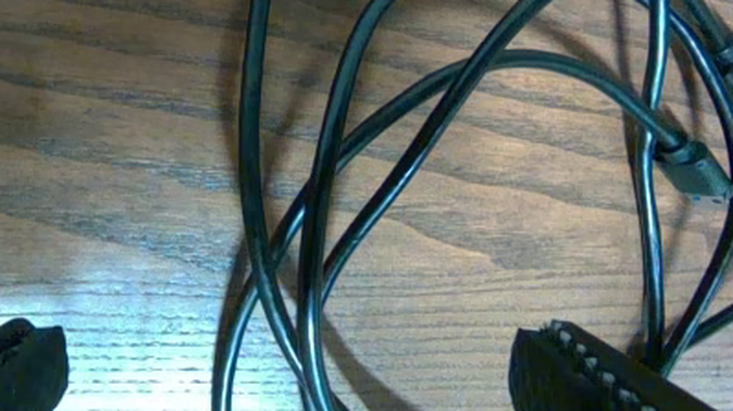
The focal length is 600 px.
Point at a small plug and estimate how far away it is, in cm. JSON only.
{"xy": [689, 166], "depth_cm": 17.5}
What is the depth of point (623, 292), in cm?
18.4
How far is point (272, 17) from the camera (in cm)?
14.3
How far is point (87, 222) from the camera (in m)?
0.137
